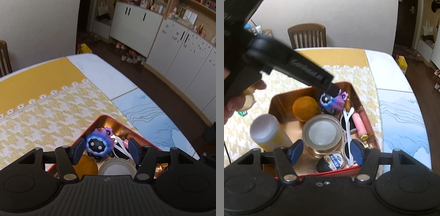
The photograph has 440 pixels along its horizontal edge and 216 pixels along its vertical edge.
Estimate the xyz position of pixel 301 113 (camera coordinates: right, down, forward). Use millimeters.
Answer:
(-59, 12, 238)

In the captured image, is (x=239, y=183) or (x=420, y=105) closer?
(x=239, y=183)

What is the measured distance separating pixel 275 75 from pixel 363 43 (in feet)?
3.346

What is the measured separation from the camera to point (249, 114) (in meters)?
0.307

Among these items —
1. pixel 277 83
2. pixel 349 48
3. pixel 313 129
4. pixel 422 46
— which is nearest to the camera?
pixel 313 129

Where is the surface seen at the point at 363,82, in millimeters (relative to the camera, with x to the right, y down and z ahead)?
(96, -78, 361)

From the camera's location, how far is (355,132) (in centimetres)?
23.8

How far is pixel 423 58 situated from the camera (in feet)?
6.332

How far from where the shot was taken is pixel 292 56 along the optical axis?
86 millimetres

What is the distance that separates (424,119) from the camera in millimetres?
1093

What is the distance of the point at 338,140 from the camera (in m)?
0.213

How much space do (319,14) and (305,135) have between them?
1162 millimetres

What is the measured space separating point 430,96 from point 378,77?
1559 mm

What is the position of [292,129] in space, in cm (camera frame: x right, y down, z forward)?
(-8.8, 4.7, 26.5)

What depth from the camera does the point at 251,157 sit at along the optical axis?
71 millimetres

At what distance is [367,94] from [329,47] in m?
1.047

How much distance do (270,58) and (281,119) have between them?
22.6 centimetres

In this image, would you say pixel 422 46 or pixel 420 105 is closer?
pixel 420 105

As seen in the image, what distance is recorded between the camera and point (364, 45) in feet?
3.682

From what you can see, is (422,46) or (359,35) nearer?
(359,35)

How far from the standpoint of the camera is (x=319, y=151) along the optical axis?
207mm

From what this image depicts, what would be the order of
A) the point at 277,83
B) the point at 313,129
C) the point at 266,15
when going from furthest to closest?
1. the point at 266,15
2. the point at 277,83
3. the point at 313,129

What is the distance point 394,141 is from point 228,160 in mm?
406
